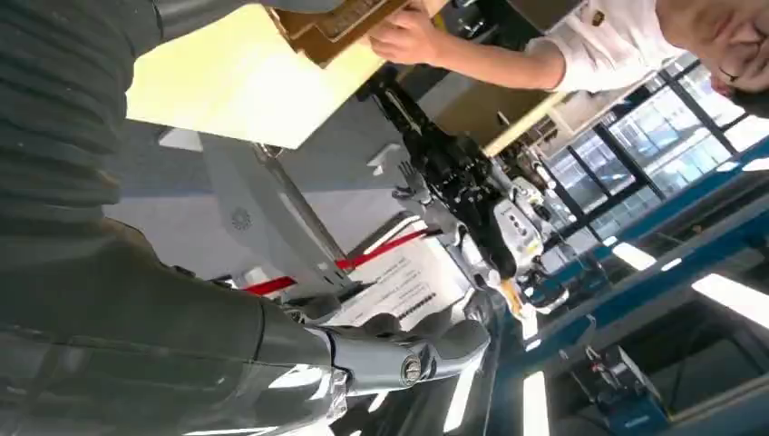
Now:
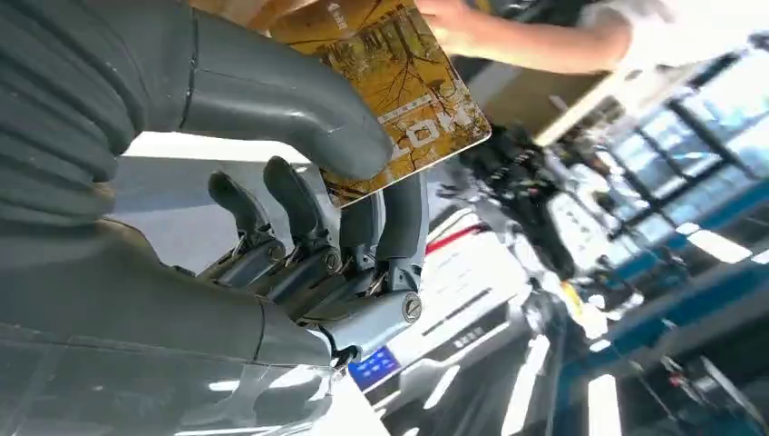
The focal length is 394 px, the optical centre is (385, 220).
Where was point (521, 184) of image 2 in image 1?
[469, 190]
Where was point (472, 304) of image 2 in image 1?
[417, 309]
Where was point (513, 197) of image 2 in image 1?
[461, 201]
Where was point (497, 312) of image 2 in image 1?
[440, 317]
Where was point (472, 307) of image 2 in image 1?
[416, 312]
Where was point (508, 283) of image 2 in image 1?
[451, 290]
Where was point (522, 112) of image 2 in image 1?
[473, 124]
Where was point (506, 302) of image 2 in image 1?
[449, 307]
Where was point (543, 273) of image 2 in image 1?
[487, 271]
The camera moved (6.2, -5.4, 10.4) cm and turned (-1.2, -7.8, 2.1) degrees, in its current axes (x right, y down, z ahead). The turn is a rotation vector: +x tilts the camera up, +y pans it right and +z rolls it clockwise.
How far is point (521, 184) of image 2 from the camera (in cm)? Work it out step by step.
Match in image 1: (469, 190)
Lens distortion: small
Corrected for the turn = (469, 190) rotated by (1.2, 7.8, -2.1) degrees = (526, 176)
Disparity in y = 176 − 184 = -8 px, too small to triangulate
Depth ≈ 202.5 cm
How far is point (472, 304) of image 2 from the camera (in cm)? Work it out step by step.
Match in image 1: (417, 309)
Lens distortion: small
Corrected for the turn = (417, 309) rotated by (1.2, 7.8, -2.1) degrees = (475, 300)
Disparity in y = 300 − 304 = -4 px, too small to triangulate
Depth ≈ 807.4 cm
